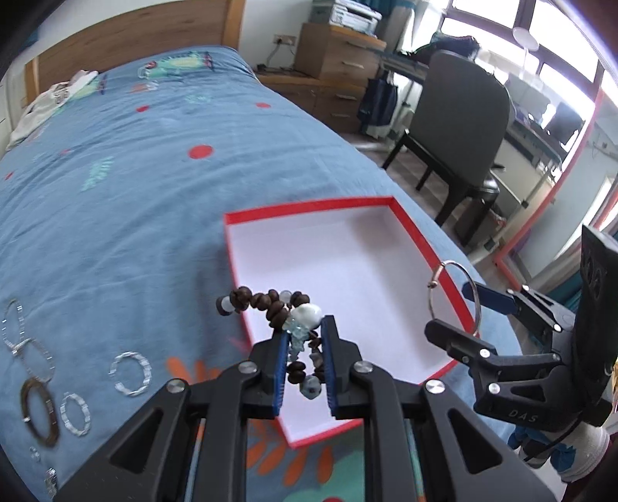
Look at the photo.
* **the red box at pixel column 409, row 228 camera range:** 26 cm
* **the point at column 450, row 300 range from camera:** 22 cm
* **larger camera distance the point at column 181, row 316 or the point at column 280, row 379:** the point at column 181, row 316
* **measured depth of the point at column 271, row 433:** 15 cm
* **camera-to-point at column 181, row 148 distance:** 34 cm
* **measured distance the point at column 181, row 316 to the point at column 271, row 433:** 12 cm
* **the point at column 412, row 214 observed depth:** 35 cm
